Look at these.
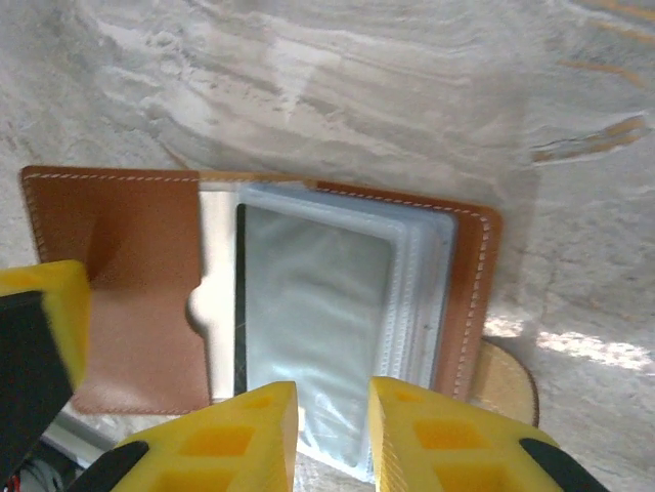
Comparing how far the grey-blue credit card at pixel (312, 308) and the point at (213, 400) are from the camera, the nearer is the grey-blue credit card at pixel (312, 308).
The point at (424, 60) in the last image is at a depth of 108 millimetres.
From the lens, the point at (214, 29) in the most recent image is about 135 millimetres away.
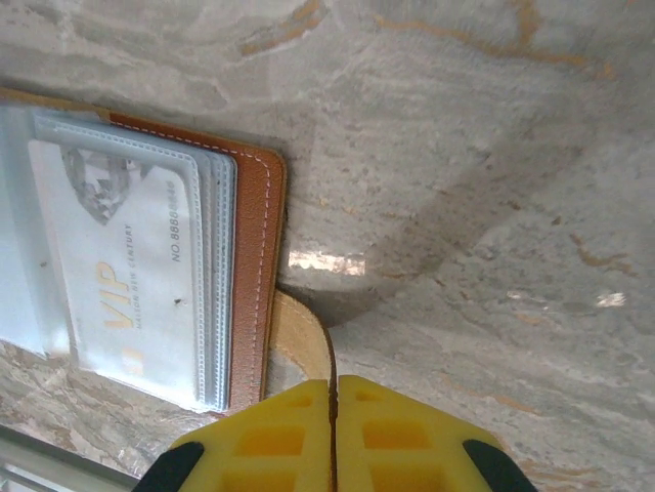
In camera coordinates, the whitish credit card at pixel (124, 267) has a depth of 123 millimetres.
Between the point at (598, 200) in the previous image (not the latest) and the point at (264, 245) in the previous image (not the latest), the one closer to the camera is the point at (598, 200) in the previous image (not the latest).
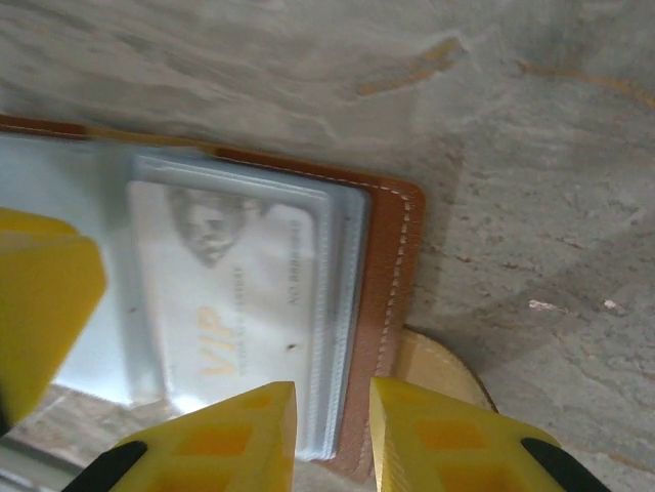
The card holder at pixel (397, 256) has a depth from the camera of 103 millimetres.
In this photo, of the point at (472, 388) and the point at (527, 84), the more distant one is the point at (472, 388).
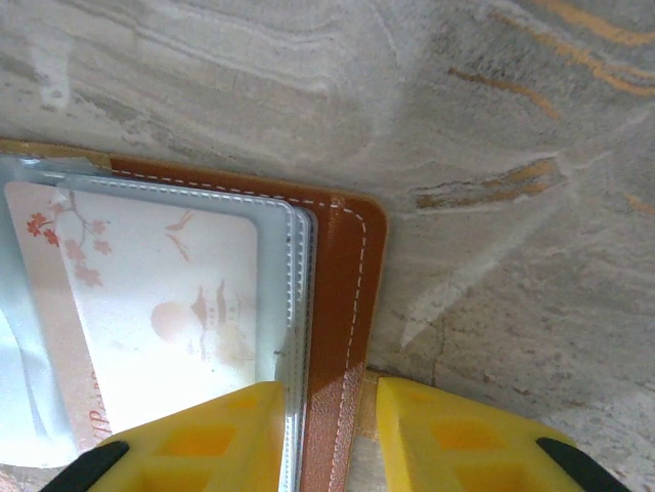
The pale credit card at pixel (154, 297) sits 87 millimetres from the camera.
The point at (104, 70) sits 77 millimetres from the camera.
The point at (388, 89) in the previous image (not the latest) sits 90 millimetres from the camera.
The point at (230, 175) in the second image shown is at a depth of 104 millimetres.
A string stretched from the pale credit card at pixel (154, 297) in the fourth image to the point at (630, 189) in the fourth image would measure 93 millimetres.
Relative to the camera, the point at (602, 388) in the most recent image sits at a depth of 80 millimetres.
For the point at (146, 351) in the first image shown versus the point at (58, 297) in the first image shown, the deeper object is the point at (146, 351) in the first image shown.
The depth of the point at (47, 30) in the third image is 116 millimetres.
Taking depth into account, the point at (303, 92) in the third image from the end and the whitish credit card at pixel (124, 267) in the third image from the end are 77 millimetres apart.
